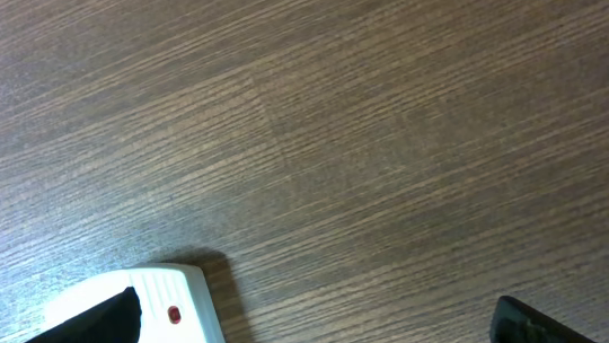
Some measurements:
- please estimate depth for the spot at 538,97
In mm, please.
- Its depth is about 163 mm.
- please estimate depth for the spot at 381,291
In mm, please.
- Its depth is about 161 mm.
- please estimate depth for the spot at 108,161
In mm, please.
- Its depth is about 198 mm.
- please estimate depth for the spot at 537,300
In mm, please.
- Its depth is about 149 mm.
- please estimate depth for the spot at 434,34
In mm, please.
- Its depth is about 177 mm.
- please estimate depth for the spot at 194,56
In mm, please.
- Its depth is about 199 mm.
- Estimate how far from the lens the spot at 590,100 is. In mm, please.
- About 158 mm.
